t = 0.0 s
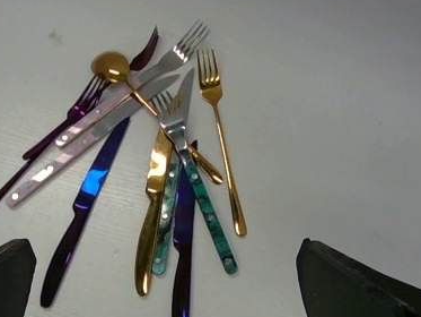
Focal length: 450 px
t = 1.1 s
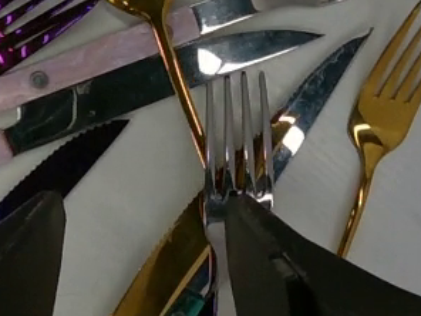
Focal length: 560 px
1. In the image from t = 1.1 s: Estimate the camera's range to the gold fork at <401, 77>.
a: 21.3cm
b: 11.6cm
a
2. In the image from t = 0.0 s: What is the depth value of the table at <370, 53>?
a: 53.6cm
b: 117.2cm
a
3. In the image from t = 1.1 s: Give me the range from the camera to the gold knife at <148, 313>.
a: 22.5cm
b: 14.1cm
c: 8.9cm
a
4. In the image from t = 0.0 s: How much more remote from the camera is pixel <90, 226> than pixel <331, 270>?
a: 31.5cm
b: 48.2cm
a
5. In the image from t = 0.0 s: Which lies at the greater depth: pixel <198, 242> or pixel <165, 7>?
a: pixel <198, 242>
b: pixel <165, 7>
b
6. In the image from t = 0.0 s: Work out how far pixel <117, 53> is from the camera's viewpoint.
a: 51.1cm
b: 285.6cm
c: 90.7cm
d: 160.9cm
a
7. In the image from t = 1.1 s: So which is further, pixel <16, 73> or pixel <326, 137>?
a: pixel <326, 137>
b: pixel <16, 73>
a
